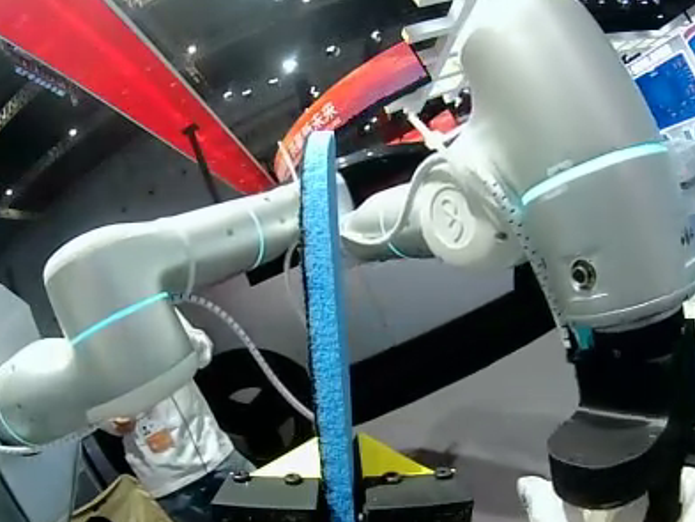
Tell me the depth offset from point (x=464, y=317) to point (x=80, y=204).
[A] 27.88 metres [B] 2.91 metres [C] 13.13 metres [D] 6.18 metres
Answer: B
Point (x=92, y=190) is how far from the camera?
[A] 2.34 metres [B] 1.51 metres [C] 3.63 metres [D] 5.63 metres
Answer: D
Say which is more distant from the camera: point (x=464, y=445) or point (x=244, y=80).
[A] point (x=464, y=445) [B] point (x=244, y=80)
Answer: B
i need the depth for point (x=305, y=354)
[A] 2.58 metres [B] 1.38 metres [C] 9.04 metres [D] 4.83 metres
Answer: A
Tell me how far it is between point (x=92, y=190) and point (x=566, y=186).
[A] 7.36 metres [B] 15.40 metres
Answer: A
